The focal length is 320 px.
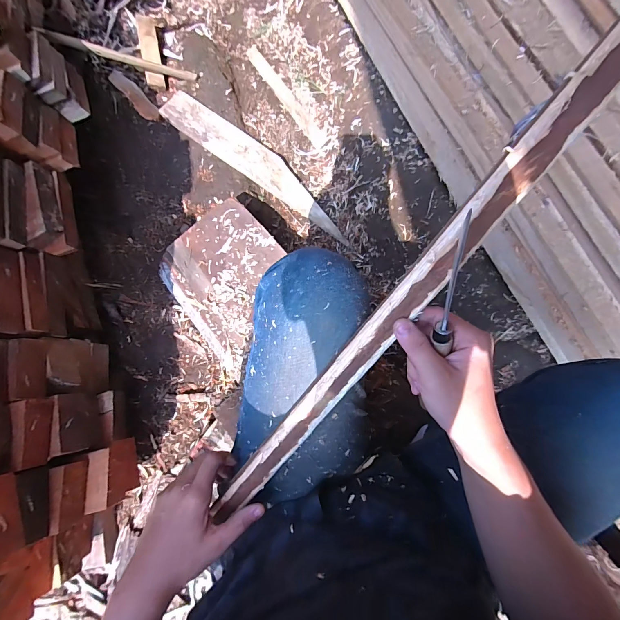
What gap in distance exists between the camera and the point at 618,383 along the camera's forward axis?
1.127 feet

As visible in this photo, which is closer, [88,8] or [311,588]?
[311,588]

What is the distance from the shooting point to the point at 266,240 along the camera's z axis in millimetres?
866

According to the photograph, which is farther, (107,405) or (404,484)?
(107,405)

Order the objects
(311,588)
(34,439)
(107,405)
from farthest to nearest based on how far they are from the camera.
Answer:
(107,405) → (34,439) → (311,588)

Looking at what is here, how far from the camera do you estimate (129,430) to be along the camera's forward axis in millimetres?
871

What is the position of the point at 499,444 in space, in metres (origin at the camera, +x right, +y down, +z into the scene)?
(0.152, 0.109, 0.253)

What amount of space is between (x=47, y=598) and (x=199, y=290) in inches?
34.51

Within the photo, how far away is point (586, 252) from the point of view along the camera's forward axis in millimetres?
588

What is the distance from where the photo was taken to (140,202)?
104.0 cm

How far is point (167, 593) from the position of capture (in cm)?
29.0

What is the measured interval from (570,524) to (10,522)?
834 mm

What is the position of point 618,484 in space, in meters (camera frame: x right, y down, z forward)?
(0.331, 0.188, 0.336)

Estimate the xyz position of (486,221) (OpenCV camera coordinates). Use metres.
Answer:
(0.133, -0.067, 0.241)

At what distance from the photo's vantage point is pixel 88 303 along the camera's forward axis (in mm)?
898

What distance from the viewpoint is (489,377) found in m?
0.25

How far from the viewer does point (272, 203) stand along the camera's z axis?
107.0 centimetres

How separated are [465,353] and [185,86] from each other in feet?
4.18

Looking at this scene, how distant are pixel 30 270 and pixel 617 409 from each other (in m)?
1.04

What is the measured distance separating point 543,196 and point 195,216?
915 mm

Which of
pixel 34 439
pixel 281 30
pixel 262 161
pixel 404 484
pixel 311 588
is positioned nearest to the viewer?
pixel 311 588

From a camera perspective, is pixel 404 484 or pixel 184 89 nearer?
pixel 404 484

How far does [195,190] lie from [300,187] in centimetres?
33.9
